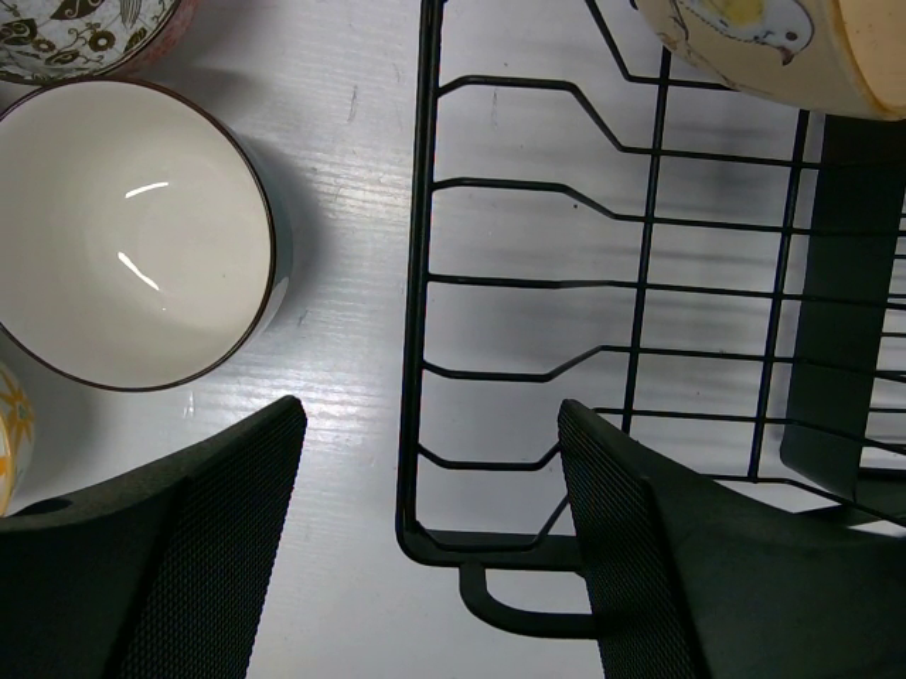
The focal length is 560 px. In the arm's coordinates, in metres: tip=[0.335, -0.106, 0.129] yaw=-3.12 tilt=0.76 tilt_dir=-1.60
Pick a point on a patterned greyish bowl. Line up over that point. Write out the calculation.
Patterned greyish bowl: at (54, 41)
Where the gripper would land: (429, 409)
Offset right in the picture ≈ -0.157 m
Offset up in the picture ≈ 0.131 m
Picture right, in the arm's axes = (cos(yaw), sin(yaw)) = (cos(-3.12), sin(-3.12)) = (-1.000, -0.022)
Picture up, in the arm's axes = (-sin(yaw), cos(yaw)) = (0.022, -1.000)
Move = offset right × picture right + offset up × picture up = -0.157 × (-1.000, -0.022) + 0.131 × (0.022, -1.000) = (0.160, -0.128) m
Goal = tip + move = (0.335, -0.106) + (0.160, -0.128) = (0.495, -0.234) m
Length of the move = √(0.160² + (-0.128)²) = 0.205 m
Lined up already (within 0.02 m)? 0.205 ≥ 0.02, so no
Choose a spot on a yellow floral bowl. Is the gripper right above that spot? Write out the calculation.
Yellow floral bowl: at (23, 434)
Where the gripper would land: (429, 409)
Offset right in the picture ≈ -0.177 m
Offset up in the picture ≈ -0.034 m
Picture right, in the arm's axes = (cos(yaw), sin(yaw)) = (cos(-3.12), sin(-3.12)) = (-1.000, -0.022)
Picture up, in the arm's axes = (-sin(yaw), cos(yaw)) = (0.022, -1.000)
Move = offset right × picture right + offset up × picture up = -0.177 × (-1.000, -0.022) + (-0.034) × (0.022, -1.000) = (0.176, 0.038) m
Goal = tip + move = (0.335, -0.106) + (0.176, 0.038) = (0.511, -0.068) m
Length of the move = √(0.176² + 0.038²) = 0.180 m
Lined up (within 0.02 m)? 0.180 ≥ 0.02, so no
